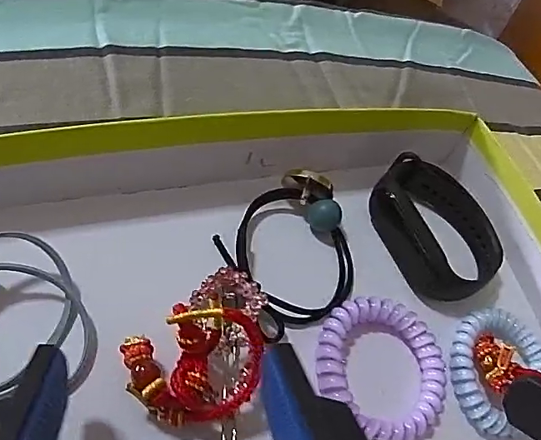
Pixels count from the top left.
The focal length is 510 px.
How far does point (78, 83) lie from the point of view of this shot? approximately 20.9 cm
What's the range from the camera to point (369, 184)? approximately 22.3 cm
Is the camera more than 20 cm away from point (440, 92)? yes
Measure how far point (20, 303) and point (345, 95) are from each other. approximately 19.2 cm
